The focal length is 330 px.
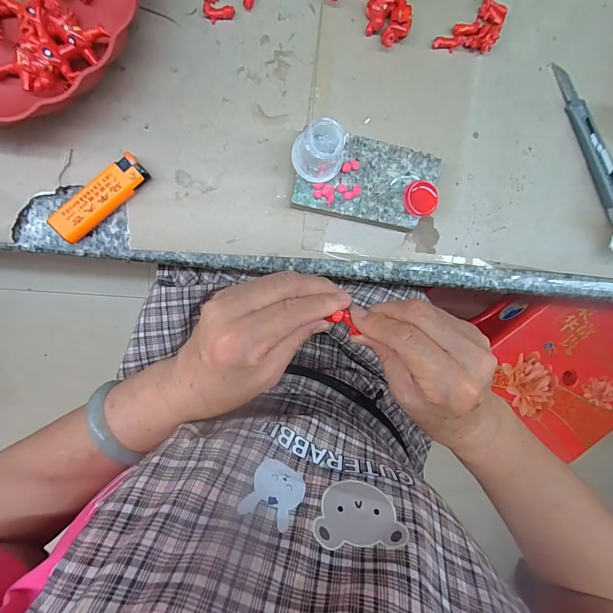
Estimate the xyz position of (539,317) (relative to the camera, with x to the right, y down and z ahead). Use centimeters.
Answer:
(40.7, 1.8, 57.7)

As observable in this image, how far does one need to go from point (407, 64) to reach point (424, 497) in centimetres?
32.6

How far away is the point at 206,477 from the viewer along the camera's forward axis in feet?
0.61

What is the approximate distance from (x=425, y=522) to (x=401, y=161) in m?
0.25

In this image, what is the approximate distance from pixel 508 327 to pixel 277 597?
0.58 meters

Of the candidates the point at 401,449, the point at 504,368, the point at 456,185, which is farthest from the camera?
the point at 504,368

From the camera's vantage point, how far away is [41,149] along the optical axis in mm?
249

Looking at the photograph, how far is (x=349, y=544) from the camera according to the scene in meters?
0.18

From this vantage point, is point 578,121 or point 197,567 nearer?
point 197,567

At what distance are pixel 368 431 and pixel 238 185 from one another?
249mm

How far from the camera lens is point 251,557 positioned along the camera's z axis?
0.16 metres

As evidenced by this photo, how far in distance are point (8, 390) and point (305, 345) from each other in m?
1.05

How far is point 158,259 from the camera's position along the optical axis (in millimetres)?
271

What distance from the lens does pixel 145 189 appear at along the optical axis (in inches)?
10.24

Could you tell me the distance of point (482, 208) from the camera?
0.29 metres

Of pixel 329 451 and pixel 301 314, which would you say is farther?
pixel 329 451

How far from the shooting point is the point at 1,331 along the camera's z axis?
955 mm

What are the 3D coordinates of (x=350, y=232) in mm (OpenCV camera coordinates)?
(37, -63, 281)

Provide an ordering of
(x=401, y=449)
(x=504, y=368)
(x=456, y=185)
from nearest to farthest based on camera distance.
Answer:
(x=456, y=185)
(x=401, y=449)
(x=504, y=368)

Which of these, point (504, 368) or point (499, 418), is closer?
point (499, 418)

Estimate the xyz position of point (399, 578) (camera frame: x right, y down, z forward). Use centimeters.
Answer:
(4.5, 13.3, 16.2)

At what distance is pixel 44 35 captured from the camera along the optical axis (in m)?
0.22
